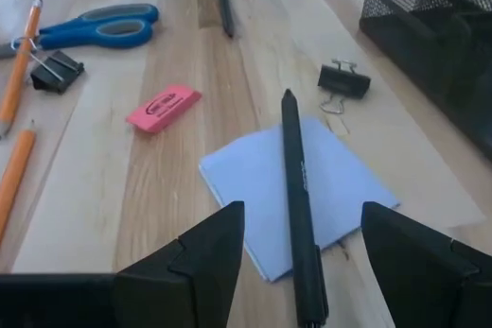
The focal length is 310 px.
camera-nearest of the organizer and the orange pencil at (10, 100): the organizer
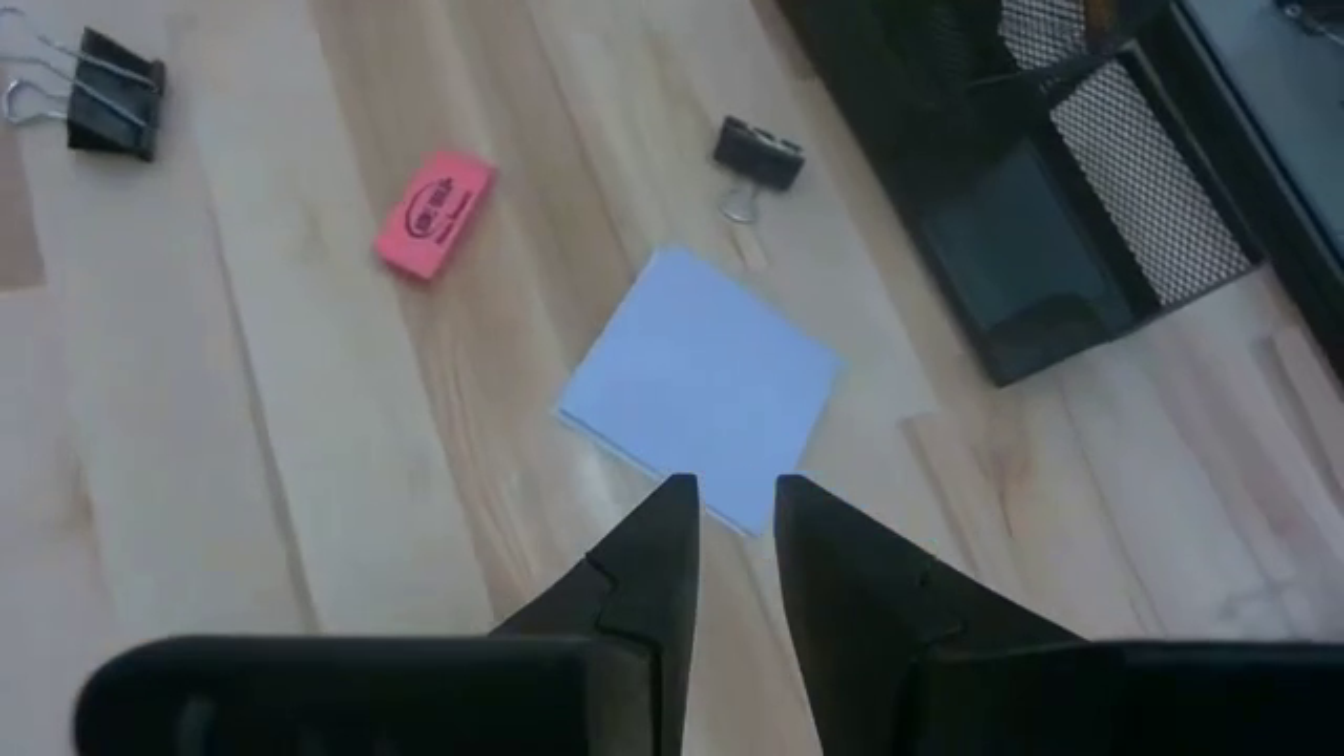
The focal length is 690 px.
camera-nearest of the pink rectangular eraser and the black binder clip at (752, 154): the pink rectangular eraser
